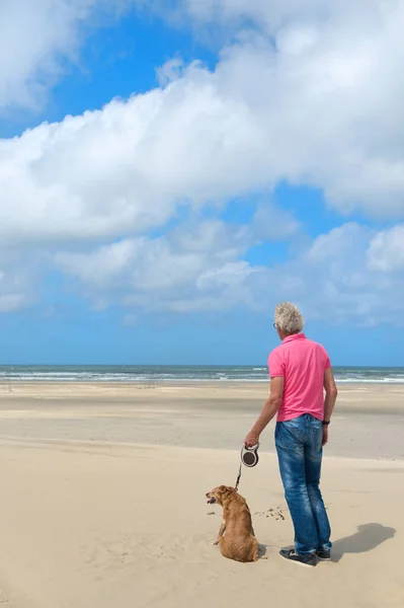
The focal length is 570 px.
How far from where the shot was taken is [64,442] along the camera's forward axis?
35.6 feet

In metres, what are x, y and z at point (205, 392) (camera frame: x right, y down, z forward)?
(0.18, 5.16, 33.16)

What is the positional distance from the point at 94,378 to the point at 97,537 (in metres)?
50.9

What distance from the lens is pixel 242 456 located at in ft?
16.3

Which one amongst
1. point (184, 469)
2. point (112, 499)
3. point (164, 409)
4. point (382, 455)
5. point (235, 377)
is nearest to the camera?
point (112, 499)

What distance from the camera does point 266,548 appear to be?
511 cm

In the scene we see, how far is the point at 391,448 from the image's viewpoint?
11758mm

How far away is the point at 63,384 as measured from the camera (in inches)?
1656

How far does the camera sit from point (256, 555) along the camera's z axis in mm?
4754

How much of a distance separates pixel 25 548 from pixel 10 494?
180 centimetres

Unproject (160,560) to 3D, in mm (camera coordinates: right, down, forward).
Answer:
(-346, 2137, 4742)

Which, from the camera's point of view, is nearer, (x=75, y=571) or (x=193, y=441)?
(x=75, y=571)

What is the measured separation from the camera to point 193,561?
4.74m

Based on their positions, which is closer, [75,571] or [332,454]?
[75,571]

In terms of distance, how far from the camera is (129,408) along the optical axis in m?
20.8

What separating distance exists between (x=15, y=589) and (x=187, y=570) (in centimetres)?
131

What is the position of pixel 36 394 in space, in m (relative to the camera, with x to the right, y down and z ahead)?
(-8.50, 4.67, 29.33)

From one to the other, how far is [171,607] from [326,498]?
11.1ft

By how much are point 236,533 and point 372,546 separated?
1.32 meters

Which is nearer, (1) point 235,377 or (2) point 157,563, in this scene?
(2) point 157,563

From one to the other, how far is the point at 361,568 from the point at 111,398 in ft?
73.9

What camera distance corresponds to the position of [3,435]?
492 inches

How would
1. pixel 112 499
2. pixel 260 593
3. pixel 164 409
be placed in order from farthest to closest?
pixel 164 409 → pixel 112 499 → pixel 260 593
